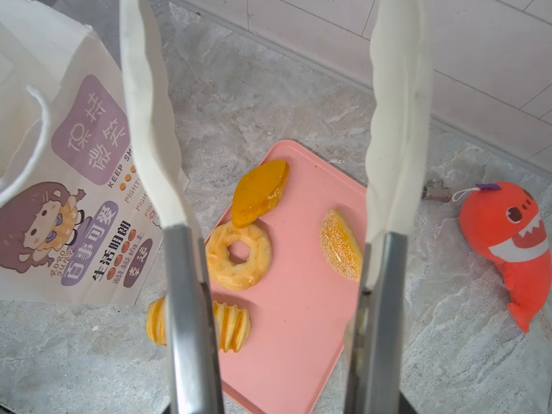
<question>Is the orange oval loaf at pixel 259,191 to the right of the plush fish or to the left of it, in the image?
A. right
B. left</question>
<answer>B</answer>
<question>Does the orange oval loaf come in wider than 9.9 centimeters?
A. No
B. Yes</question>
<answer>A</answer>
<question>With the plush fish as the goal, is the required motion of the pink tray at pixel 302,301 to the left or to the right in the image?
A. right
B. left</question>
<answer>A</answer>
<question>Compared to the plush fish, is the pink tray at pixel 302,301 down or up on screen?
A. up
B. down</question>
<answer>B</answer>
